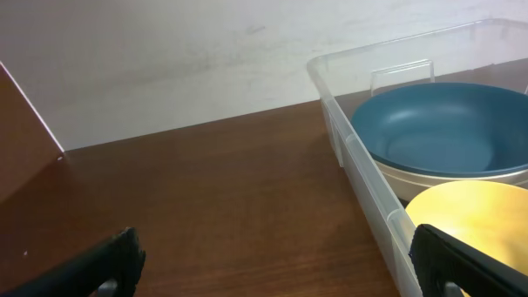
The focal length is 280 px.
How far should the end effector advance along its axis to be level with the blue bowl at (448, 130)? I'd say 269 millimetres.
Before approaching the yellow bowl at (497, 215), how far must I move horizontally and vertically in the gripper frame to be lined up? It's 178 millimetres right and 83 millimetres down in the gripper's frame.
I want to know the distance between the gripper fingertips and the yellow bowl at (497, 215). 224 millimetres away.
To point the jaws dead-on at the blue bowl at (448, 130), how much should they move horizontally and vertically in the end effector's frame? Aligning the claw with the blue bowl at (448, 130) in gripper coordinates takes 222 millimetres right and 78 millimetres down.
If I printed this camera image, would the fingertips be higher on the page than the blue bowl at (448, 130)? No.
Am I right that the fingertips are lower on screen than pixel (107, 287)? No.
